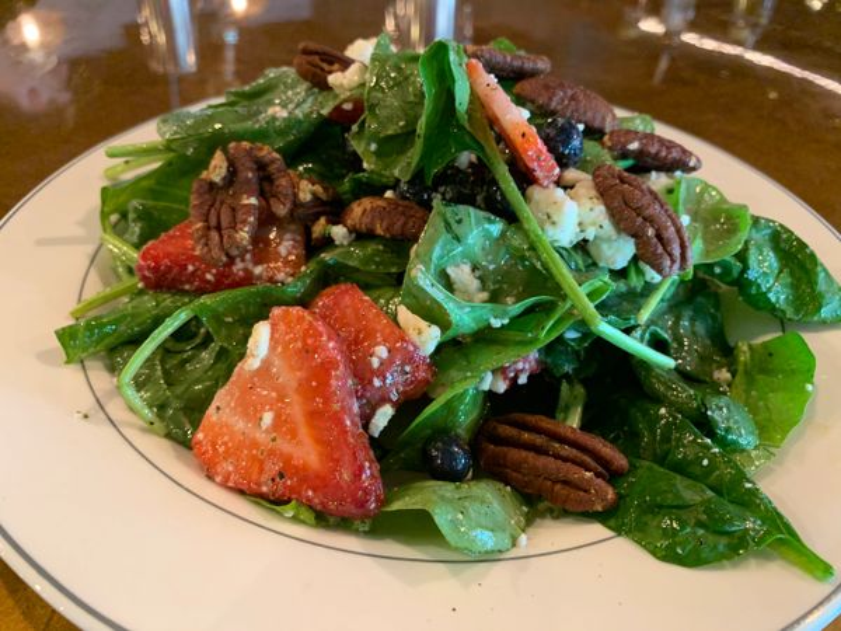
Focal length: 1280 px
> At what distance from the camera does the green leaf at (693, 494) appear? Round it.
Approx. 27 centimeters.
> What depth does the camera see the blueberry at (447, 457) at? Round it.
Approx. 27 centimeters.
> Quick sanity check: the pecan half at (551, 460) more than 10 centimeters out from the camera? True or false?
True.
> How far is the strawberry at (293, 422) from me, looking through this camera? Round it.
Approx. 26 centimeters.
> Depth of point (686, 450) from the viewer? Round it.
Approx. 28 centimeters.
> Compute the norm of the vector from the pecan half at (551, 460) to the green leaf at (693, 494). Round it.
Approx. 3 centimeters.
